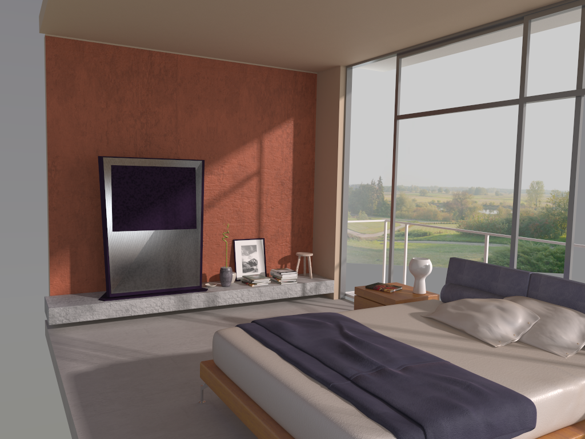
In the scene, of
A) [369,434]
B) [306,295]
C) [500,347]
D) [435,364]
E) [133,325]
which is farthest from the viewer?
[306,295]

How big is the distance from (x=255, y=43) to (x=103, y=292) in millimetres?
3374

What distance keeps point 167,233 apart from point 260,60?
8.28 ft

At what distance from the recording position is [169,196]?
589cm

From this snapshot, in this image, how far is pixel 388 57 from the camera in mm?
6101

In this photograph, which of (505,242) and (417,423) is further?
(505,242)

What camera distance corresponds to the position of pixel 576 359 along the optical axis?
318cm

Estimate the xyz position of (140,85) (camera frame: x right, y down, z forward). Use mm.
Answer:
(-1806, -1595, 6033)

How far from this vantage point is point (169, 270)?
5913mm

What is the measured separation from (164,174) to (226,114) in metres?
1.29

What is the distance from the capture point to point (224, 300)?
618 centimetres

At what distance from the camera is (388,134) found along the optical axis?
912 inches

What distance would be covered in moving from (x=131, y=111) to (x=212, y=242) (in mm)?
1906

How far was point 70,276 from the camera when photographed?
5.83 m

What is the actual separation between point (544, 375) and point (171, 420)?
2389mm

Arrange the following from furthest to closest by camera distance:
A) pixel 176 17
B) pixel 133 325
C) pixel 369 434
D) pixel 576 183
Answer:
pixel 133 325 > pixel 176 17 > pixel 576 183 > pixel 369 434

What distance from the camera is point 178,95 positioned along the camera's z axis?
627cm

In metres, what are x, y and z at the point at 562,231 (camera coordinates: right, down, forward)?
(11.84, 0.54, 22.22)

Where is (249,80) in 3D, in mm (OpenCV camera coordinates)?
(-565, -1838, 6722)

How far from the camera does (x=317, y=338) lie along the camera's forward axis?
11.1ft

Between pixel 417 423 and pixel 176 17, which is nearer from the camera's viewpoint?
pixel 417 423

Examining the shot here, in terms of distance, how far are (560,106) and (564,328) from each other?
70.8 ft

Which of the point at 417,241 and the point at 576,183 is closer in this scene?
the point at 576,183
